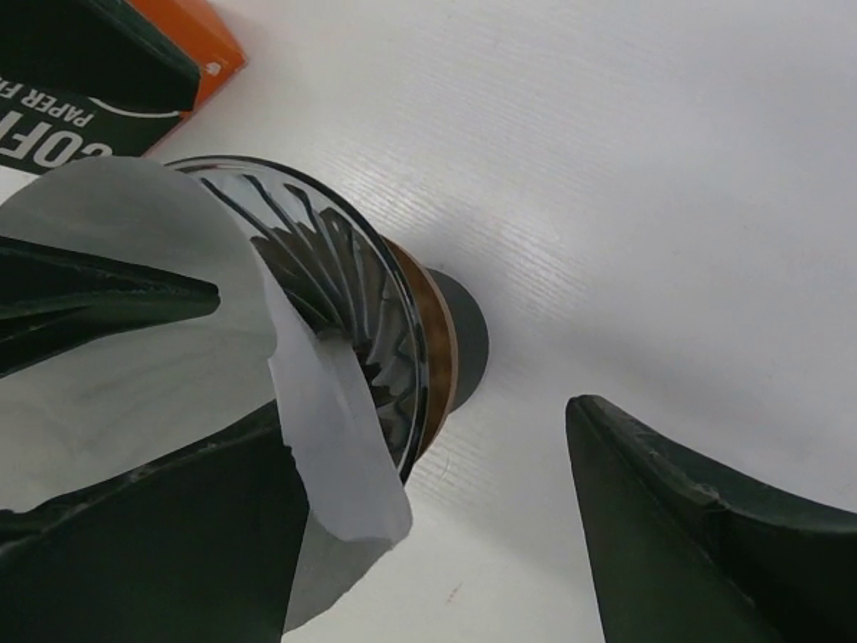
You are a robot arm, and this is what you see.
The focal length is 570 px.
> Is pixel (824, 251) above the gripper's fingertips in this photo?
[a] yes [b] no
a
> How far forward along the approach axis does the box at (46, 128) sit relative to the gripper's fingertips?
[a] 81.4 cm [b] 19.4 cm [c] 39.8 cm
b
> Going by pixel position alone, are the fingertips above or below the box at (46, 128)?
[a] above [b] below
b
